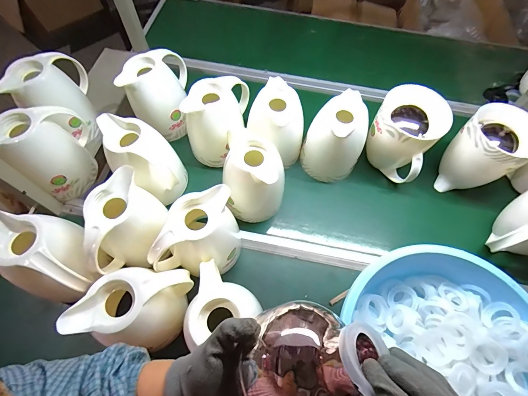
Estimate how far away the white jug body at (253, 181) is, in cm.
65.3
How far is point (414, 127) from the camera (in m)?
0.645
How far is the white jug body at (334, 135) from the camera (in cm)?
71.0
